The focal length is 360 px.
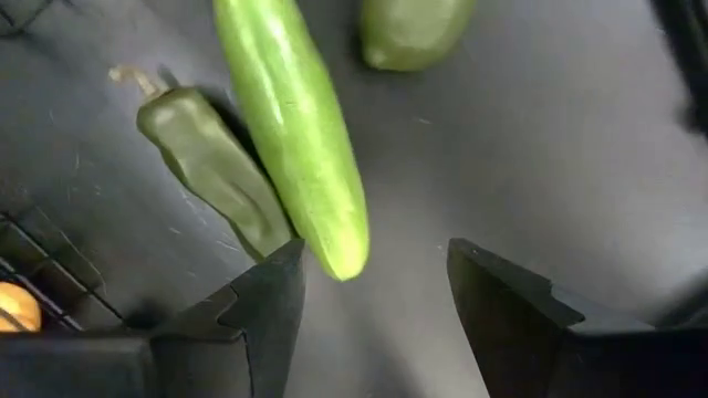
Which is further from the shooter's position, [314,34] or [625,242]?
[625,242]

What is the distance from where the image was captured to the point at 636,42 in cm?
24.8

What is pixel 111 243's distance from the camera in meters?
0.217

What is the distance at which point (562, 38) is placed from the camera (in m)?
0.238

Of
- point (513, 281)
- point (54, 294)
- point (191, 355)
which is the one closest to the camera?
point (191, 355)

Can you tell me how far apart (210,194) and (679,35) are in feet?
1.056

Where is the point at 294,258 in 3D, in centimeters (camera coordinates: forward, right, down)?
(8.9, -1.4, 1.5)

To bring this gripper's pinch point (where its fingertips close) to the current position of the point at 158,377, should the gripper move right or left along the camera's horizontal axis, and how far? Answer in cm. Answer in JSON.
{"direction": "left", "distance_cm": 3.0}

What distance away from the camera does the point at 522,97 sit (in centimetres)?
24.2

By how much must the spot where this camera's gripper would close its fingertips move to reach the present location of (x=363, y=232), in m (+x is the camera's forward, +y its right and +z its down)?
(0.099, -0.004, 0.002)

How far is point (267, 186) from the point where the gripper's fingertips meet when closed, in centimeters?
10.6

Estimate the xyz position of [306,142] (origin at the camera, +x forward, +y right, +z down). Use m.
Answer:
(0.183, -0.023, -0.027)

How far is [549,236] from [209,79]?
0.832 ft

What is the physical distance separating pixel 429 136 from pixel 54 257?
241 mm

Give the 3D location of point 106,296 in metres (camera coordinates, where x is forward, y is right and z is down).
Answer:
(0.222, -0.153, 0.063)

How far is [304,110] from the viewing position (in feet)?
0.590

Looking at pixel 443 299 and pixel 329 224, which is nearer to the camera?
pixel 329 224

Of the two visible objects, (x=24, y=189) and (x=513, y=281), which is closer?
(x=513, y=281)

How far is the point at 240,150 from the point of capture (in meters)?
0.188

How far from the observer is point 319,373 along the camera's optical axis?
25.7 centimetres

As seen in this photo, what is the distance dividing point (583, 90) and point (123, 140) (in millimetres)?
298

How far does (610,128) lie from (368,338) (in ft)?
0.753

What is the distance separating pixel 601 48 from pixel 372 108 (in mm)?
166

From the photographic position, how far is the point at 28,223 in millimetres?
207

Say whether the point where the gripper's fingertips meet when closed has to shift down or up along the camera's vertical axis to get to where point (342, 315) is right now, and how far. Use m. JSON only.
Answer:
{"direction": "down", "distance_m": 0.065}

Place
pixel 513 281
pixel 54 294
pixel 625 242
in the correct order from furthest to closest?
pixel 625 242, pixel 54 294, pixel 513 281

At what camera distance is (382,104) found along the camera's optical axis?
8.88 inches
